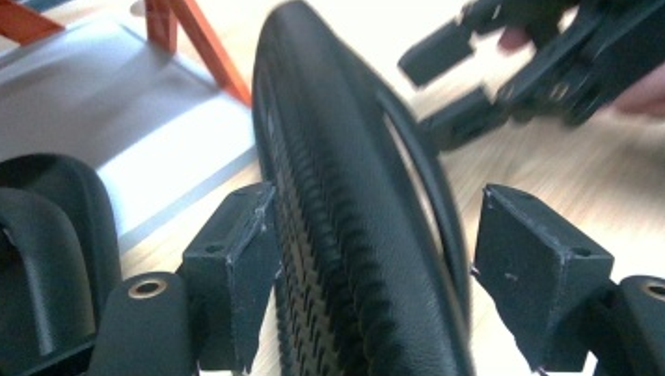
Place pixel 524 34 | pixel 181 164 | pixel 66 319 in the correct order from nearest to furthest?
pixel 66 319 → pixel 524 34 → pixel 181 164

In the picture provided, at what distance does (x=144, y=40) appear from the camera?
36.0 cm

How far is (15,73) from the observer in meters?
0.345

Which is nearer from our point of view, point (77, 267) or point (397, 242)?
point (397, 242)

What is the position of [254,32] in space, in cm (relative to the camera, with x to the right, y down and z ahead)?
(-7.1, -14.2, 37.4)

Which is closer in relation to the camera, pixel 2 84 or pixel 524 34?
pixel 524 34

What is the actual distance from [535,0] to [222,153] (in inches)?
7.70

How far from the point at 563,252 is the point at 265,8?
39.3 centimetres

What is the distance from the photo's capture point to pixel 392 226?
0.088 meters

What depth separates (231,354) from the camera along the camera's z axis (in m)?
0.076

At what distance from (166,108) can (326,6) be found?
0.629 ft

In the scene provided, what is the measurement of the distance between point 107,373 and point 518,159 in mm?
253

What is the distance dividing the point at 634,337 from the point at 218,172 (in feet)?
0.758

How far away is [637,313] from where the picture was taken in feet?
0.198

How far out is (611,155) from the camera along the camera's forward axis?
9.81 inches

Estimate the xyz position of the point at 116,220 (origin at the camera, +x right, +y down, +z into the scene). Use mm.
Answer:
(-125, 19, 235)

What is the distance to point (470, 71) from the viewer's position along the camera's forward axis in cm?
31.3

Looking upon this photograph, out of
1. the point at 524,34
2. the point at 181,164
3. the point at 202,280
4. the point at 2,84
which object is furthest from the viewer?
the point at 2,84

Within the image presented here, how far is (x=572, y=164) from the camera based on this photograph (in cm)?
24.8

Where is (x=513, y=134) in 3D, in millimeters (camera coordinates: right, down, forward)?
(121, -35, 268)

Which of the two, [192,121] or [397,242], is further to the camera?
[192,121]

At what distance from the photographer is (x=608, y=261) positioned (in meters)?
0.069

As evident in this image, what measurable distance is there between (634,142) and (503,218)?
22.8 cm
